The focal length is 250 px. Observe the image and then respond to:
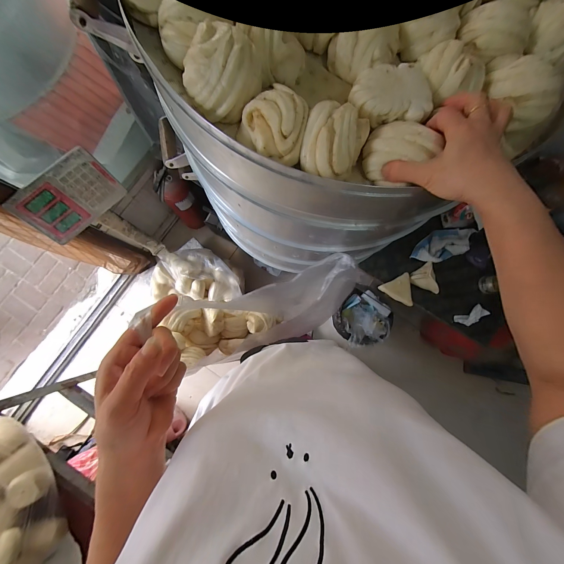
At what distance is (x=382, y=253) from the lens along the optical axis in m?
0.861

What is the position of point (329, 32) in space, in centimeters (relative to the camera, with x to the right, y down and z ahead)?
(6.5, -34.1, 34.4)

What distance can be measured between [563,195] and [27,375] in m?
2.274

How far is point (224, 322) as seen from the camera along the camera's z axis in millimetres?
675

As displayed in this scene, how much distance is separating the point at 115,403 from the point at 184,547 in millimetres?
107

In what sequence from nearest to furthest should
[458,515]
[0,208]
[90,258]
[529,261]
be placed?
[458,515] < [529,261] < [0,208] < [90,258]

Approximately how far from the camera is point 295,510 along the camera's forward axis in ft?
0.574

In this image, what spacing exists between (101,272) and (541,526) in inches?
61.16

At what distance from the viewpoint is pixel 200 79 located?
29.1cm

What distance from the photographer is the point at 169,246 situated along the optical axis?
1370mm

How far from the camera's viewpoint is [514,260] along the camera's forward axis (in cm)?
24.9

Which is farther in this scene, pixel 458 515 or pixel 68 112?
pixel 68 112

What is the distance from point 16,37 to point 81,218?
17.89 inches

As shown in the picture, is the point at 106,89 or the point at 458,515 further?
the point at 106,89

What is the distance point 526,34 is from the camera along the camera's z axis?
344 millimetres

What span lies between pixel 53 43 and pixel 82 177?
41.1 centimetres

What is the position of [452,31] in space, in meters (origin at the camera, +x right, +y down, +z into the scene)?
(0.232, -0.340, 0.342)

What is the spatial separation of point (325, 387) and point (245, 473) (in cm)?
10.4

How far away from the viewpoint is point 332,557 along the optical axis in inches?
5.85

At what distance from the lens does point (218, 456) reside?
0.204 m

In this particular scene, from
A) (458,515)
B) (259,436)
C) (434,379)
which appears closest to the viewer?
(458,515)

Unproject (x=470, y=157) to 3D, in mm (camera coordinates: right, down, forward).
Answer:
(191, -125, 254)

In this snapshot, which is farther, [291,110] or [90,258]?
[90,258]
